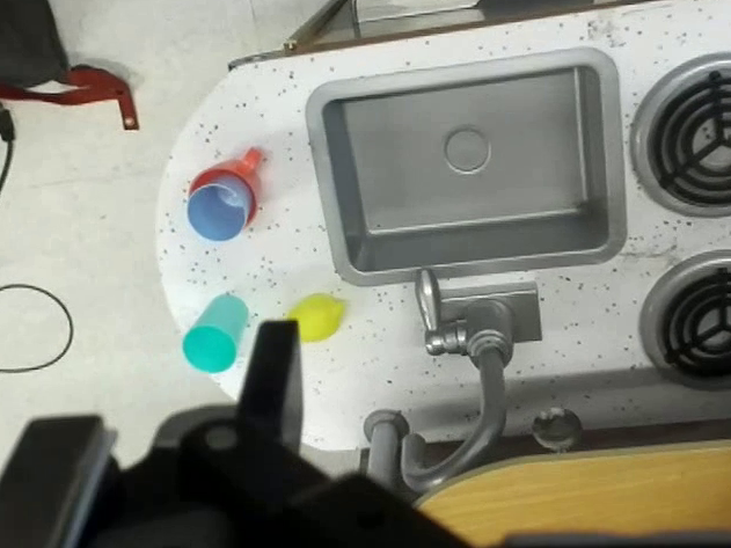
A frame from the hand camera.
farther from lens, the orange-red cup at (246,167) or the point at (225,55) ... the point at (225,55)
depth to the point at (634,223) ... 70.1cm
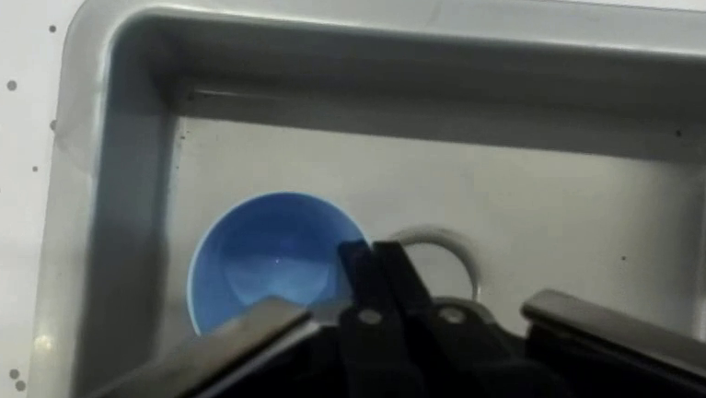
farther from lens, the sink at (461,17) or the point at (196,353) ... the sink at (461,17)
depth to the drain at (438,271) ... 25.5cm
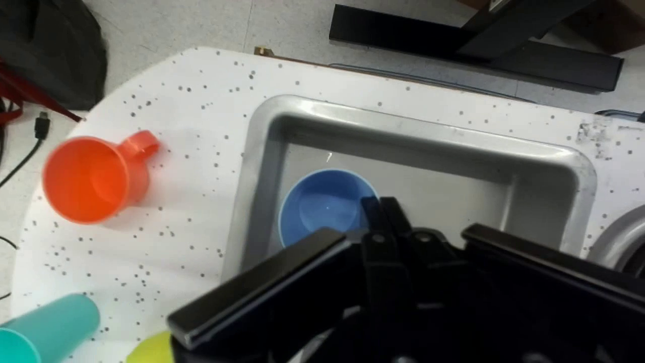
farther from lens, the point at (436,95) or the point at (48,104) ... the point at (48,104)
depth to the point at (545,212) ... 27.4cm
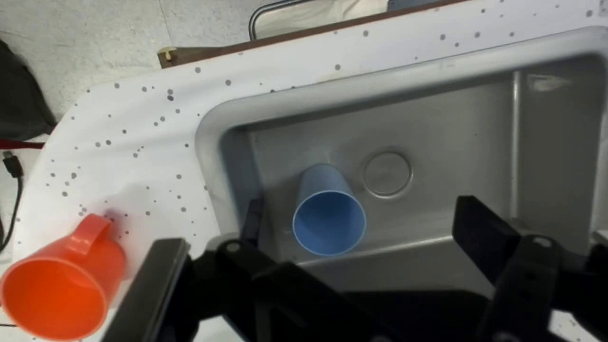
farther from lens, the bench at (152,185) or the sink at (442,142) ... the sink
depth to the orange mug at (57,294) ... 22.1cm
